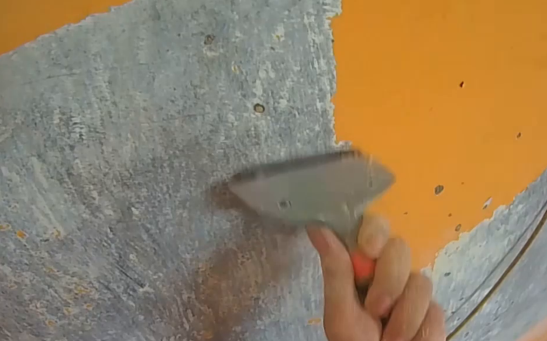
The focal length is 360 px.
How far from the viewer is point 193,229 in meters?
0.241

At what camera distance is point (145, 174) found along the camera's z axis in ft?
0.684

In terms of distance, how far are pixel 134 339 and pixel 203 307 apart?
0.238ft

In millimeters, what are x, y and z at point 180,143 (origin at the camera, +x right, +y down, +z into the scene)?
(-55, -17, 207)

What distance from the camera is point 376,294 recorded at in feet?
0.625

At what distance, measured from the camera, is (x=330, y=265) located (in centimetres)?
20.2

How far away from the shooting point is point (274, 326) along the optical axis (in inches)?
12.88

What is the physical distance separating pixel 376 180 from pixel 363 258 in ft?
0.182

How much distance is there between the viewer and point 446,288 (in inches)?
15.68

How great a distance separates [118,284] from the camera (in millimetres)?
241

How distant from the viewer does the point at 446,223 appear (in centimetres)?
32.4

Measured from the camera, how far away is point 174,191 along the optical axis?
0.222 meters

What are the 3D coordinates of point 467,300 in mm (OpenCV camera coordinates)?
(279, 185, 443)

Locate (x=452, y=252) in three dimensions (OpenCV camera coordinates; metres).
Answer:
(0.199, 0.088, 0.359)
